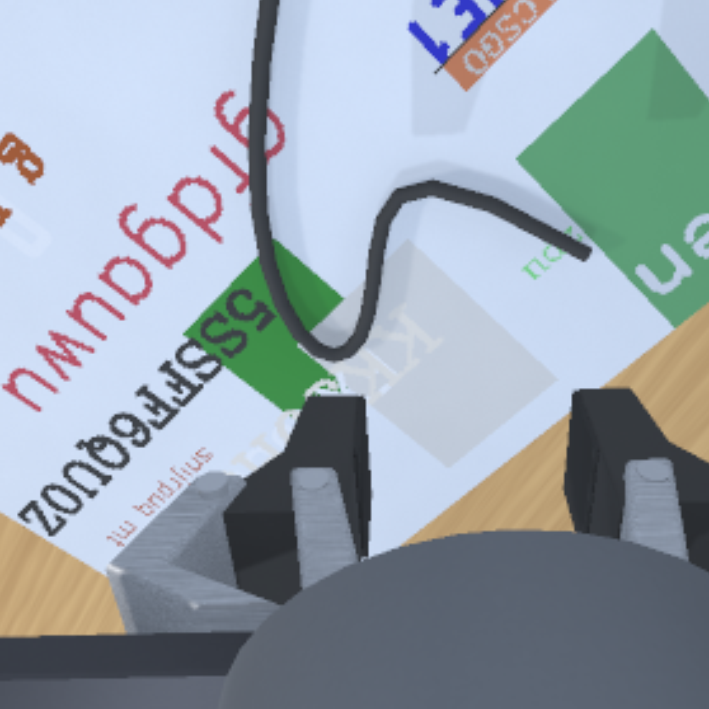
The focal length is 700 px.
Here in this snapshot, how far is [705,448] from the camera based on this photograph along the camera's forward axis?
0.616ft

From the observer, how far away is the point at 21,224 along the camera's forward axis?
16.6cm

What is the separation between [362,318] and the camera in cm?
16.9

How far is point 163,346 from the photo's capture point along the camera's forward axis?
0.589 feet

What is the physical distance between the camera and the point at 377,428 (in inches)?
7.43

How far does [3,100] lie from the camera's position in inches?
5.99

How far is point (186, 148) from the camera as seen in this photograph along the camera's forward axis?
15.5 centimetres
